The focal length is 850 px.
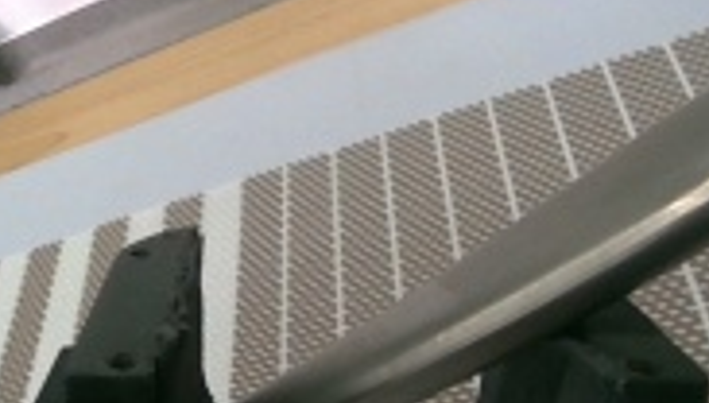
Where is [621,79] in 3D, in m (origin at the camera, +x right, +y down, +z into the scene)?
(0.056, -0.025, 0.186)

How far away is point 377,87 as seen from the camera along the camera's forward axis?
0.712ft

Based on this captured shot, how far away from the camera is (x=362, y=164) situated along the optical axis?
199mm

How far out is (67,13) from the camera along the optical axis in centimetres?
174.9

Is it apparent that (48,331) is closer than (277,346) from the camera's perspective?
No

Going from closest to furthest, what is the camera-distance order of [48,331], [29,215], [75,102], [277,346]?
1. [277,346]
2. [48,331]
3. [29,215]
4. [75,102]

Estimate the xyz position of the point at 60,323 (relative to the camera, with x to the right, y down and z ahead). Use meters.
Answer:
(-0.074, 0.031, 0.204)

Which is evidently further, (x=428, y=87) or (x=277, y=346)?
(x=428, y=87)

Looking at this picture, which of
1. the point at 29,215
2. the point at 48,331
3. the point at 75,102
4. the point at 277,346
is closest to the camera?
the point at 277,346

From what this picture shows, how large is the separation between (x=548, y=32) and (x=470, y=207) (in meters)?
0.054

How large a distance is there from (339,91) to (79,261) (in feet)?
0.269

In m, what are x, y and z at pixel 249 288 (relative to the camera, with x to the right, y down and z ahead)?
(-0.024, 0.020, 0.186)

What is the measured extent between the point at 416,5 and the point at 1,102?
169.4 cm

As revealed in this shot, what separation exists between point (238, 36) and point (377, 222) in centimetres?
14.3

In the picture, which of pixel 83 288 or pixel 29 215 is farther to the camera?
pixel 29 215

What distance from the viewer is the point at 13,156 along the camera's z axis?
31.2 centimetres

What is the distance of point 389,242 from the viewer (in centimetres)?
18.0

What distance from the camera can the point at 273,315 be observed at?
0.178 metres

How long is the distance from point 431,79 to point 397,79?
0.033 ft

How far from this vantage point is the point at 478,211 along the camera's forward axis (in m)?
0.176

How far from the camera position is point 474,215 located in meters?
0.176

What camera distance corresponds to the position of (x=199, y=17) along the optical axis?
1640 mm
